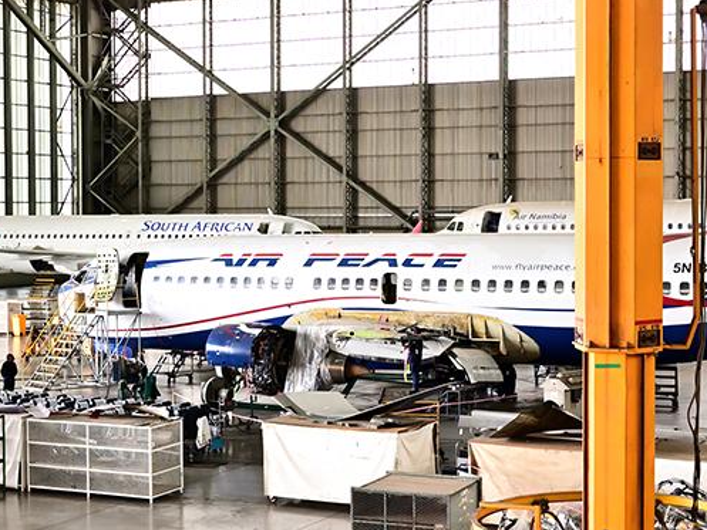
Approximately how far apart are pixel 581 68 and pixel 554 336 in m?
19.3

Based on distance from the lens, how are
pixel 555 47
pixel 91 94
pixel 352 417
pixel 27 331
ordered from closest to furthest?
pixel 352 417 → pixel 27 331 → pixel 555 47 → pixel 91 94

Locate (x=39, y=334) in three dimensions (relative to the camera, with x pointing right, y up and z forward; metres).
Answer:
(-10.08, -2.23, 39.19)

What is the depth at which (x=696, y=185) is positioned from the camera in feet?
32.6

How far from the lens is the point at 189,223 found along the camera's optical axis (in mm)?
56012

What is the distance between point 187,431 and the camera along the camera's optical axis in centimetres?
2265

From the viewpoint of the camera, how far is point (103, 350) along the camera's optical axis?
1278 inches

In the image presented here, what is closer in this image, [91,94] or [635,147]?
[635,147]

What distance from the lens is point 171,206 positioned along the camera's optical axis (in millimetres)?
68974

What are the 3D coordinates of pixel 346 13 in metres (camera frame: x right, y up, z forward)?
(-0.37, 12.99, 62.74)

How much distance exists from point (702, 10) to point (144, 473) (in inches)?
486

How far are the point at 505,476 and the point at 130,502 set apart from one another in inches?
254

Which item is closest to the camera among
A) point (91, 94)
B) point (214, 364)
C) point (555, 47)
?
point (214, 364)

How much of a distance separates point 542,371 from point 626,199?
25759 mm

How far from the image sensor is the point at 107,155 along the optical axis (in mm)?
71826

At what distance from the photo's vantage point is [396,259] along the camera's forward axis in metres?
30.3

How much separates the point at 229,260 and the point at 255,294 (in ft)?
4.19

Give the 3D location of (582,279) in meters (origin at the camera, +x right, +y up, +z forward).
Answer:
(1.87, -0.12, 10.01)

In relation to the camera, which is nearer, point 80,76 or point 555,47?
point 555,47

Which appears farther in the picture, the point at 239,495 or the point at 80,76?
the point at 80,76

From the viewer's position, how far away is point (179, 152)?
68.5 meters

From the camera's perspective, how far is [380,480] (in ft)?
52.6

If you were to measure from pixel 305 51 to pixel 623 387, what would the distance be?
55593mm
